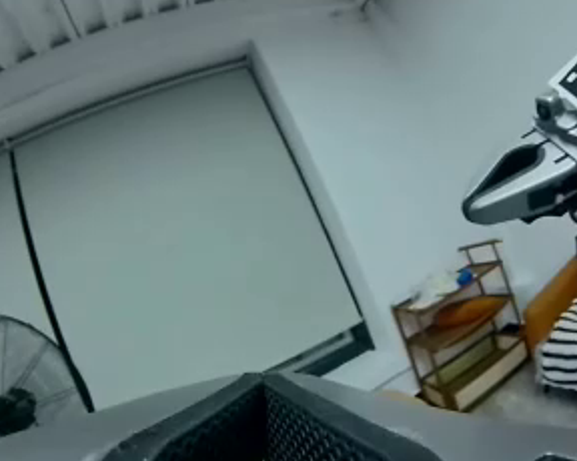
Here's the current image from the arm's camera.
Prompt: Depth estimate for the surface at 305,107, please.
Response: About 1.828 m.

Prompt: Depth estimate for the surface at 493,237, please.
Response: About 1.822 m.

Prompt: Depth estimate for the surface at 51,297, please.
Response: About 1.441 m.

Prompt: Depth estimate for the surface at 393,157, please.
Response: About 1.926 m.

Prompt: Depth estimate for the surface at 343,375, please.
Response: About 1.772 m.

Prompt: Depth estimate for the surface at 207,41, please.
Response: About 1.690 m.

